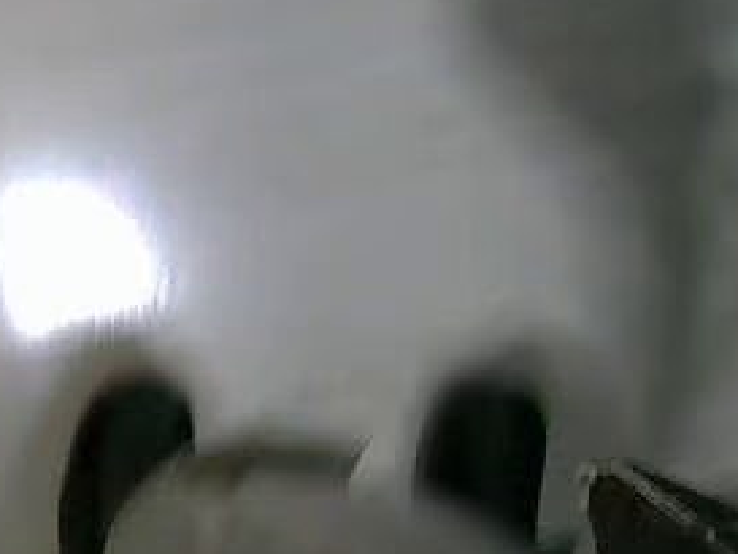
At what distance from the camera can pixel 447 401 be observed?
0.659 metres

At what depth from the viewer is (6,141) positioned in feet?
1.870

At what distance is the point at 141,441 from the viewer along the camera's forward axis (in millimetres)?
560

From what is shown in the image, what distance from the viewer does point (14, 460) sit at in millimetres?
571

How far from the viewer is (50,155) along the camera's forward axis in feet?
1.899

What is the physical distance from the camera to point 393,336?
65.7cm

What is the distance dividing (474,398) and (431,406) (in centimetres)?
2.7

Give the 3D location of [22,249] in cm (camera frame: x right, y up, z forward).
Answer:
(-18.6, 1.5, 57.3)

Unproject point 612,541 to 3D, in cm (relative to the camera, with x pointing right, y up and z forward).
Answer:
(2.4, -2.6, 11.3)

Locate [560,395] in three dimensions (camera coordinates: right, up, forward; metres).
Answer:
(0.117, -0.075, 0.710)

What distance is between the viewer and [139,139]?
59.7cm

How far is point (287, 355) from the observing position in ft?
2.067

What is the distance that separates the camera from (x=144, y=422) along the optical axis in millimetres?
567
